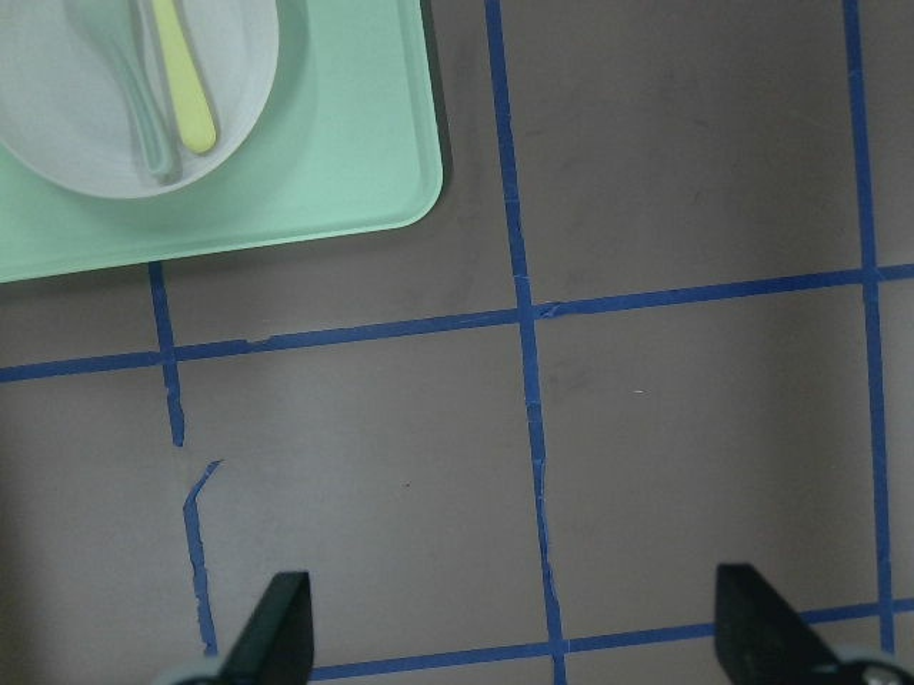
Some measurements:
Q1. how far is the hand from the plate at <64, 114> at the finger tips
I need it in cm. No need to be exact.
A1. 43 centimetres

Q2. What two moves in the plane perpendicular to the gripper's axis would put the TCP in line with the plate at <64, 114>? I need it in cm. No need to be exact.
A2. 27 centimetres to the left, 18 centimetres up

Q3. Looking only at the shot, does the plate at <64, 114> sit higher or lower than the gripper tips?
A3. higher

